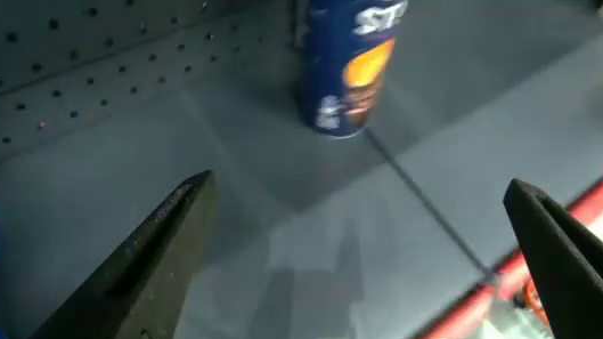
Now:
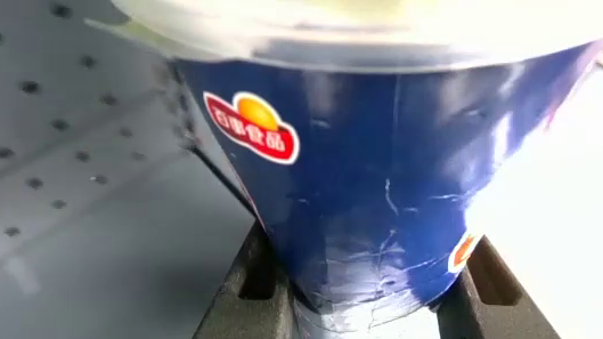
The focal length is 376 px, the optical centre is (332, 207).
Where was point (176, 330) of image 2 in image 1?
[280, 139]
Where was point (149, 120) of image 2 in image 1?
[276, 16]
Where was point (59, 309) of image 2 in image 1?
[214, 118]
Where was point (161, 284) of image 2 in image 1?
[272, 115]
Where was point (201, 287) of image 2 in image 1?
[296, 121]
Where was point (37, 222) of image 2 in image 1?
[204, 70]
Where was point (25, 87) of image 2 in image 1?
out of view
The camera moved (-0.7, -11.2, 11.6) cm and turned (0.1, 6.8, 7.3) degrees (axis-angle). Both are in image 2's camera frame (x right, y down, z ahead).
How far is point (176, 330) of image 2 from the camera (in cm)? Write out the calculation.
Match in image 1: (280, 139)
Lens distortion: small
Without the rotation = (280, 139) rotated by (-0.1, -6.8, -7.3) degrees = (225, 148)
Disparity in y = 148 - 330 = -182 px
Pixels from centre = 148 - 207 = -59 px
Depth = (focal length * move down - pixels from centre * move ahead) / disparity = (376 * (-11.2) - (-59) * 11.6) / (-182) = (-4211.2 - (-684.4)) / (-182) = -3526.8 / (-182) = 19.4 cm
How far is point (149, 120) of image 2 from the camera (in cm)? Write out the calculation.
Match in image 1: (276, 16)
Lens distortion: small
Without the rotation = (276, 16) rotated by (-0.1, -6.8, -7.3) degrees = (205, 23)
Disparity in y = 23 - 120 = -97 px
Pixels from centre = 23 - 207 = -184 px
Depth = (focal length * move down - pixels from centre * move ahead) / disparity = (376 * (-11.2) - (-184) * 11.6) / (-97) = (-4211.2 - (-2134.4)) / (-97) = -2076.8 / (-97) = 21.4 cm
